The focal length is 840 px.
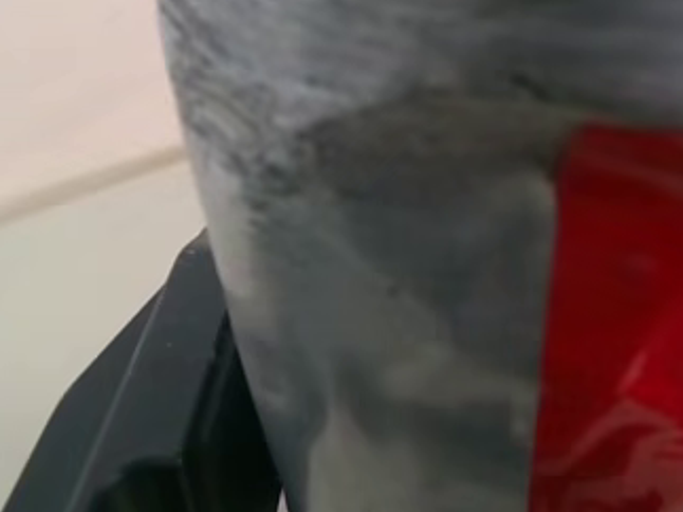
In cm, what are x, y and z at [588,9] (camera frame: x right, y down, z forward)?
(1.6, -1.6, 5.2)

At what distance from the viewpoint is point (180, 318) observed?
0.232ft

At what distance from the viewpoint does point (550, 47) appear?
2.10 inches

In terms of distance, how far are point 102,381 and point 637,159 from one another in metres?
0.043

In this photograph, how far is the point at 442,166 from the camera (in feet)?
0.192

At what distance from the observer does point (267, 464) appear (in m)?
0.072

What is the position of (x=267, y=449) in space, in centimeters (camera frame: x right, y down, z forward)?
(-0.6, 1.6, 7.1)

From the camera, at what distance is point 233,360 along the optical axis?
6.7cm

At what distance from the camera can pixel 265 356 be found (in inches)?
2.48

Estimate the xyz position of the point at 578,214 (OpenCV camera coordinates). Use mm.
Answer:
(16, -3, 56)

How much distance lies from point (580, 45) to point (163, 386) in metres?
0.039

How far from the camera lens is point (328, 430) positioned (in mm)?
63

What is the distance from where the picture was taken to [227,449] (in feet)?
0.215

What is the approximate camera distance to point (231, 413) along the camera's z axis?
6.6cm
